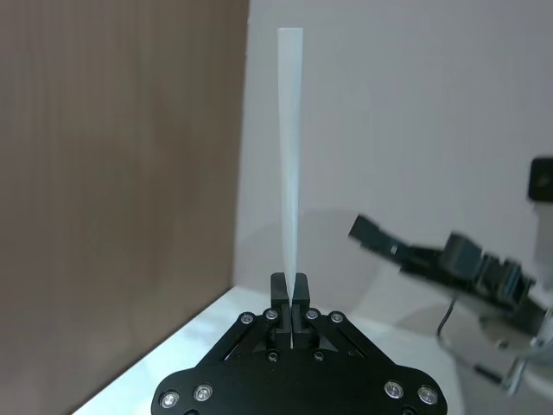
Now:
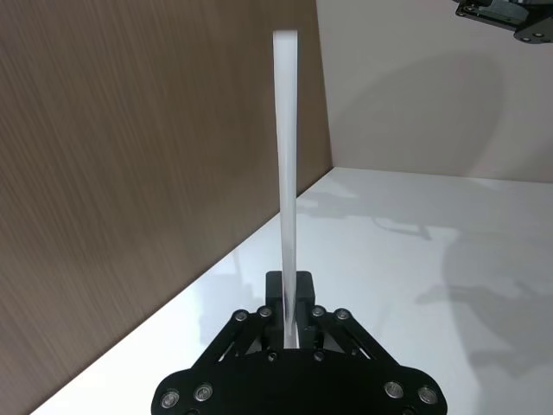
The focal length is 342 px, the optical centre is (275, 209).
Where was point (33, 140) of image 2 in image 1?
out of view
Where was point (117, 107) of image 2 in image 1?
[17, 228]
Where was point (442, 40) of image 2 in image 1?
[339, 199]
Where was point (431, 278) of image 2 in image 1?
out of view
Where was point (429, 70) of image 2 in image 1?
[328, 220]
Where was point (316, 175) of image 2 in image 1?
[215, 295]
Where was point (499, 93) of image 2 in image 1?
hidden
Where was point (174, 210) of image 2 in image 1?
[54, 340]
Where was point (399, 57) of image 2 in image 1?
[304, 203]
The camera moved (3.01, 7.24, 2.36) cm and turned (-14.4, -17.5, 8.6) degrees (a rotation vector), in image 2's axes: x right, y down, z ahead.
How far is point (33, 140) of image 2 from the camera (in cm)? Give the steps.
Match in image 1: out of view, so can't triangulate
Depth ≈ 32.6 cm
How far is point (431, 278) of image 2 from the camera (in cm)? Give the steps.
Match in image 1: out of view, so can't triangulate
Depth ≈ 44.1 cm
